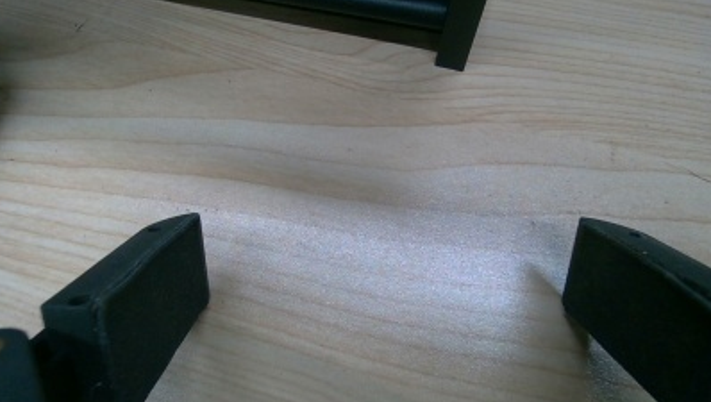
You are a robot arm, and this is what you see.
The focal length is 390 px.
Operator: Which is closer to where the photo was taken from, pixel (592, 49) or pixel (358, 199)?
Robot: Pixel (358, 199)
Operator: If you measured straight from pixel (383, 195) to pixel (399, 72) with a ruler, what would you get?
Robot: 2 inches
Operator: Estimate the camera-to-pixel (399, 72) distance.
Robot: 6 inches
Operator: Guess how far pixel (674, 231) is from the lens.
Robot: 5 inches
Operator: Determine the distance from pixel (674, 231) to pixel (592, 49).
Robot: 3 inches
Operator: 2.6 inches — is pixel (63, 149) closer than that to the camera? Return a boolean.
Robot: False
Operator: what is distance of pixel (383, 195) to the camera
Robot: 5 inches
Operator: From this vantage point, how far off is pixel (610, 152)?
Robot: 6 inches
